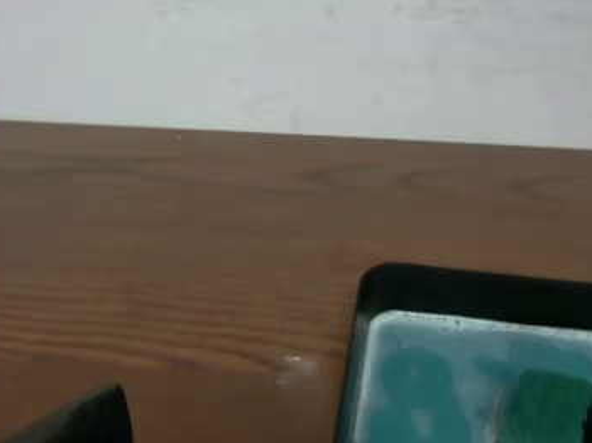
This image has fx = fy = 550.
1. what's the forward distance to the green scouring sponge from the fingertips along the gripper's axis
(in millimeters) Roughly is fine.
131 mm
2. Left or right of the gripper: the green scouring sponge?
Right
